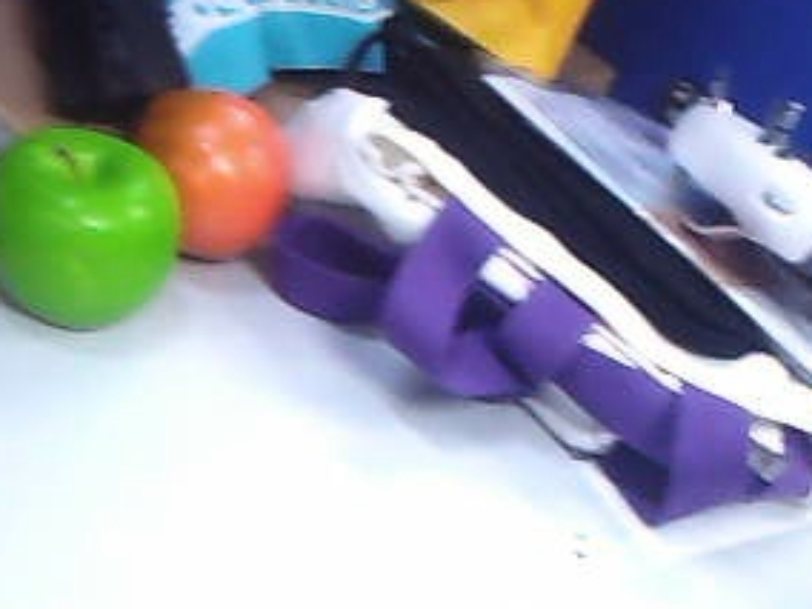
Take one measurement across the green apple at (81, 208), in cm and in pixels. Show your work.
Actual span ~ 8.2 cm
Opposite edges: (81, 130), (81, 327)
Span in pixels = 327 - 130 = 197 px
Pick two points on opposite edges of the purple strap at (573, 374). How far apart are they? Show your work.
Actual span ~ 25.1 cm
Opposite edges: (306, 211), (772, 496)
Span in pixels = sqrt((772 - 306)**2 + (496 - 211)**2) = 546 px
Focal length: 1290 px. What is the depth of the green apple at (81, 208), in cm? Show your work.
Distance from the camera = focal length * actual span / span in pixels = 1290 * 8.2 / 197 = 53.7 cm
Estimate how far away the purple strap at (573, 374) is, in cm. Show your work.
Distance from the camera = focal length * actual span / span in pixels = 1290 * 25.1 / 546 = 59.3 cm
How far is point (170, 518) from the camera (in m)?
0.496
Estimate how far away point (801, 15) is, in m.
0.777
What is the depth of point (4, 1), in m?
0.680
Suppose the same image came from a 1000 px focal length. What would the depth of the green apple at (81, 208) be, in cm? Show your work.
Distance from the camera = focal length * actual span / span in pixels = 1000 * 8.2 / 197 = 41.6 cm
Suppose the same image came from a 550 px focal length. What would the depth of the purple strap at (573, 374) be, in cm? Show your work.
Distance from the camera = focal length * actual span / span in pixels = 550 * 25.1 / 546 = 25.3 cm
